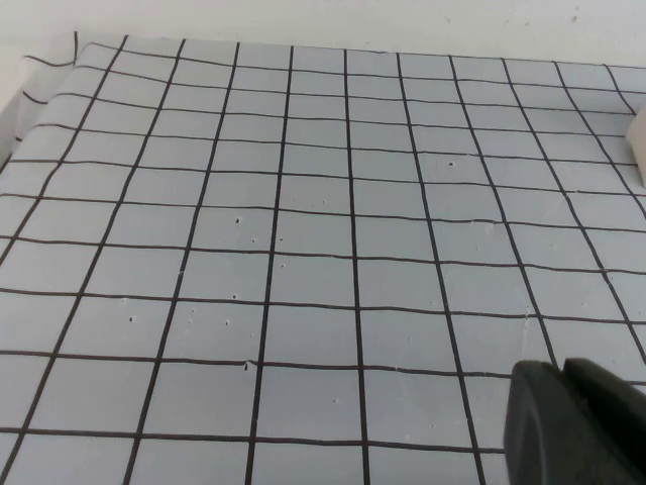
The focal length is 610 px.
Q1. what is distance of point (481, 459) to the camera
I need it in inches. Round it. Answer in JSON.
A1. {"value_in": 10}

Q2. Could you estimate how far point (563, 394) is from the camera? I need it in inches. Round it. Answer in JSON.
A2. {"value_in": 4}

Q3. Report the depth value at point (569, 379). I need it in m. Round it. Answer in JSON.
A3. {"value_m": 0.10}

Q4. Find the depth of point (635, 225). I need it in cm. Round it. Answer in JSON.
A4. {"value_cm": 40}

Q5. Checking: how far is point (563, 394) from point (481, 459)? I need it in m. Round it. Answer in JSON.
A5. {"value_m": 0.19}

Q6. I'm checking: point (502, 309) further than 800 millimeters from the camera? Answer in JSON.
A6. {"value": false}

